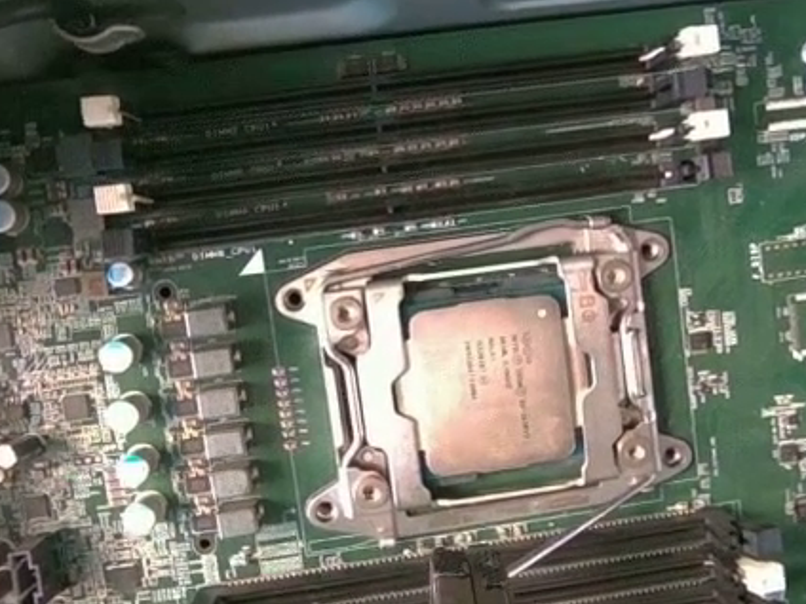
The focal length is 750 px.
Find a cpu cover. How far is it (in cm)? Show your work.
Position in the image: (620, 373)
Opposite edges: (327, 403), (649, 356)
Size in the image = √((649 - 327)² + (403 - 356)²) = 325 px
Actual size ≈ 8.4 cm
Depth = focal length · actual size / size in the image = 750 · 8.4 / 325 = 19.4 cm
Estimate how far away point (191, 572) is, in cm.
19.5
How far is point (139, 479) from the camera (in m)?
0.18
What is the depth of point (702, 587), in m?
0.20
